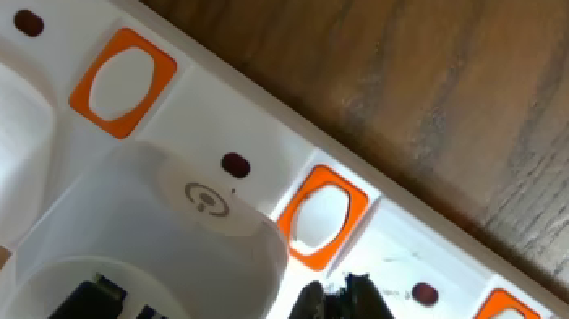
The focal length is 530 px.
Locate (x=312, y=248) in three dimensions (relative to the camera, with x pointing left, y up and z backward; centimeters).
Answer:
(-0.7, -2.1, -12.7)

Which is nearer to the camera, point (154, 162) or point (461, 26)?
point (154, 162)

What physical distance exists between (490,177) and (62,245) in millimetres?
106

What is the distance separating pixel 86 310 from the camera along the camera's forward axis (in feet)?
0.292

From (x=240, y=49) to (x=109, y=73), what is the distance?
3.5 cm

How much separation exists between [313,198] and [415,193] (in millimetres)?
35

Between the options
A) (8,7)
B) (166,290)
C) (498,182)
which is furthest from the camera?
(498,182)

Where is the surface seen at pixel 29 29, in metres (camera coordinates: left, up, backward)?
(0.056, 0.029, -0.119)

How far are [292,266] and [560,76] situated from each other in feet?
0.276

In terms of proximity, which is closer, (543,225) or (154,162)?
(154,162)

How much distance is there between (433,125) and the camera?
0.456ft

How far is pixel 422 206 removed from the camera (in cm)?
13.8

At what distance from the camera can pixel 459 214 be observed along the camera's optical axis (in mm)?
145

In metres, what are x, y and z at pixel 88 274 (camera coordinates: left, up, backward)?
(0.033, -0.020, -0.094)

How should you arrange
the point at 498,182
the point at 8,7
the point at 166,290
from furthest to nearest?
the point at 498,182 > the point at 8,7 > the point at 166,290

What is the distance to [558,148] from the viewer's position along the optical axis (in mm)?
136

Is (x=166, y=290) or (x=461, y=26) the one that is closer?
(x=166, y=290)

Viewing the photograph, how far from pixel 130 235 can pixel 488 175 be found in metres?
0.095

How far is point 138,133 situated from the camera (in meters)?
0.122

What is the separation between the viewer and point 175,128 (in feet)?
0.401

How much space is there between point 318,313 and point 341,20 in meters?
0.080

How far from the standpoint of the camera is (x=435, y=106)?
137 mm

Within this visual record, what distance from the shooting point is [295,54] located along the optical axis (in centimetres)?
13.8
